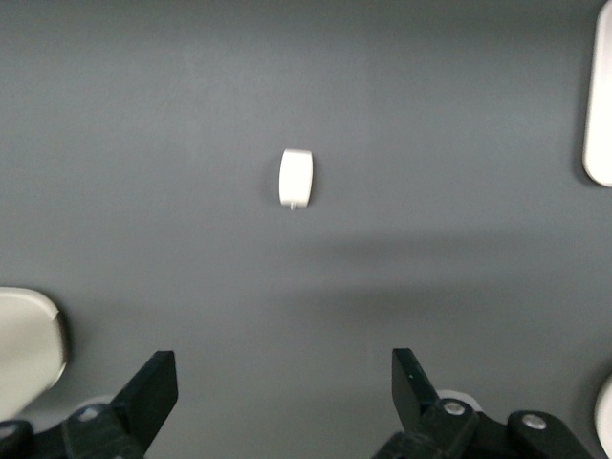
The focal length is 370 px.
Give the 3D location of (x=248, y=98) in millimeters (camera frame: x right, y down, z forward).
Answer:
(-73, -161, 441)

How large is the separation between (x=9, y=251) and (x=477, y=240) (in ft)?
1.972

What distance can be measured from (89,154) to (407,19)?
41.3 cm

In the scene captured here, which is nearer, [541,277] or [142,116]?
[142,116]

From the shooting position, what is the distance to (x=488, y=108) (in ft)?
1.466

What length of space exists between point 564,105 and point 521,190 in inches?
4.40

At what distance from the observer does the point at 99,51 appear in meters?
0.428

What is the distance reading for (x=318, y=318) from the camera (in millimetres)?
493

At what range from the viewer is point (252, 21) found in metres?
0.425

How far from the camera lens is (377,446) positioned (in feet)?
1.736

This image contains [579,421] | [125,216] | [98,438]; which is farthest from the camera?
[579,421]

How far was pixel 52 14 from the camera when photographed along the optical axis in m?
0.420

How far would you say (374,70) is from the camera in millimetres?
437

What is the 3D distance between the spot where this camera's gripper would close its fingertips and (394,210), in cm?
33.8

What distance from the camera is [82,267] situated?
475mm

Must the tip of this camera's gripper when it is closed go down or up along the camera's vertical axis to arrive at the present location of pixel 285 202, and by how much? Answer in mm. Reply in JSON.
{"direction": "up", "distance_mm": 100}

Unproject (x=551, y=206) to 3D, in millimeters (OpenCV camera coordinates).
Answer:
(310, -35, 470)

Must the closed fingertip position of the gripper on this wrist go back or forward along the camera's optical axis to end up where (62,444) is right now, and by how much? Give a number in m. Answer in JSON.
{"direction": "back", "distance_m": 0.066}

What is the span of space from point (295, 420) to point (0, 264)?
1.445 feet

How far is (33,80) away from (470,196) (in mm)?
546

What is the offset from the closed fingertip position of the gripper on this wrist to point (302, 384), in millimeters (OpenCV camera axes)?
(2, 146, 346)

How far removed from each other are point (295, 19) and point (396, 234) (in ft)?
0.930

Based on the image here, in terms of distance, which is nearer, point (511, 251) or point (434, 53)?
point (434, 53)

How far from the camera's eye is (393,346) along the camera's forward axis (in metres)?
0.501

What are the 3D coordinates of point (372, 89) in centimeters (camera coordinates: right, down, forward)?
(7.6, -17.2, 44.1)

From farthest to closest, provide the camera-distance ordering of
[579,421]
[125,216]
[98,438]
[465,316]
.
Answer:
[579,421], [465,316], [125,216], [98,438]
